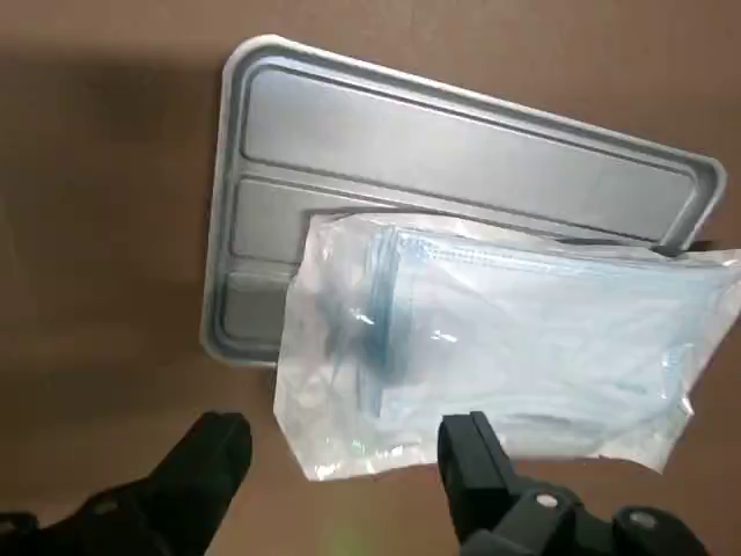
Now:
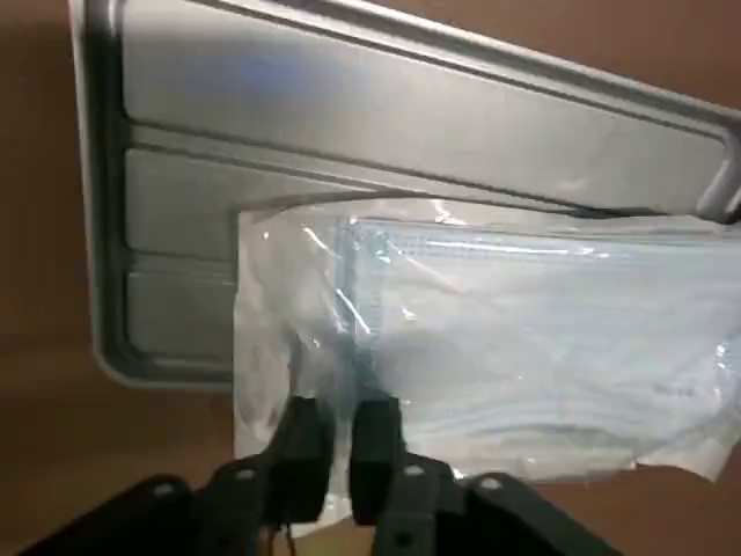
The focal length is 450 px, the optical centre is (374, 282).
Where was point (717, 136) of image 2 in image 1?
[686, 172]
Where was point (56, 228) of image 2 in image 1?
[180, 237]
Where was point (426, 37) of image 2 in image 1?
[465, 101]
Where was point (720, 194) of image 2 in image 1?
[690, 218]
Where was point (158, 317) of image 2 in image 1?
[247, 308]
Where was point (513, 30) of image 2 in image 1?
[529, 96]
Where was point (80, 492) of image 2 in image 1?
[164, 456]
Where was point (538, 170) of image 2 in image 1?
[547, 198]
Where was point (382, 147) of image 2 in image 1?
[429, 180]
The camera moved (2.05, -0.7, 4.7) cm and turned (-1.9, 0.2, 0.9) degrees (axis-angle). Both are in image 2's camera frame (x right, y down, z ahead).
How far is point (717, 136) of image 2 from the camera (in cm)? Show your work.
In image 1: (686, 172)
Lens distortion: small
Without the rotation = (686, 172) rotated by (1.9, -0.2, -0.9) degrees = (685, 151)
Parallax in x = 685 - 717 = -32 px
Pixels from centre = 685 - 374 = 311 px
Depth = (focal length * move right - pixels from centre * move ahead) / parallax = (450 * 2.05 - 311 * 4.7) / (-32) = (922.5 - 1461.7) / (-32) = -539.2 / (-32) = 16.9 cm
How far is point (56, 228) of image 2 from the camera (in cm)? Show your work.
In image 1: (180, 237)
Lens distortion: small
Without the rotation = (180, 237) rotated by (1.9, -0.2, -0.9) degrees = (177, 225)
Parallax in x = 177 - 56 = 121 px
Pixels from centre = 177 - 374 = -197 px
Depth = (focal length * move right - pixels from centre * move ahead) / parallax = (450 * 2.05 - (-197) * 4.7) / 121 = (922.5 - (-925.9)) / 121 = 1848.4 / 121 = 15.3 cm
